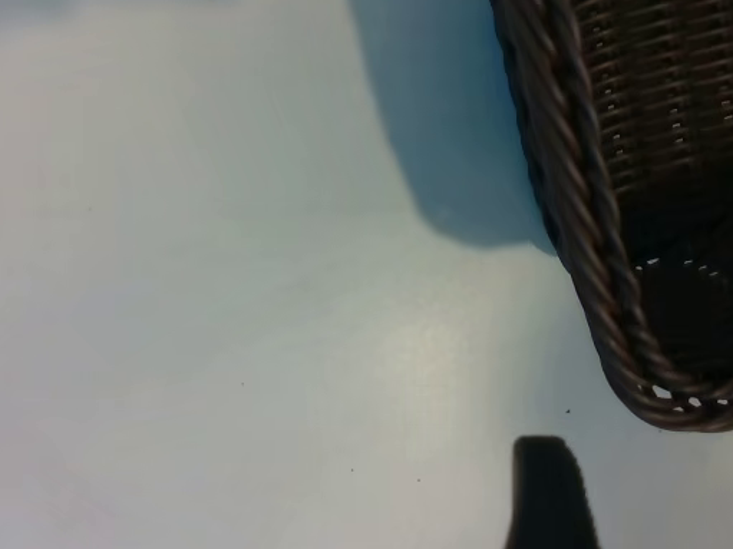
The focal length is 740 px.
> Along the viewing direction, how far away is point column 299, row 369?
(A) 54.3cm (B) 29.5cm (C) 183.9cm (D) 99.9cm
B
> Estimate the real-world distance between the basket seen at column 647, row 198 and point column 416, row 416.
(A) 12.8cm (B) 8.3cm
A
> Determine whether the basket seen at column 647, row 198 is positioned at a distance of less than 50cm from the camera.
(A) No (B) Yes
B
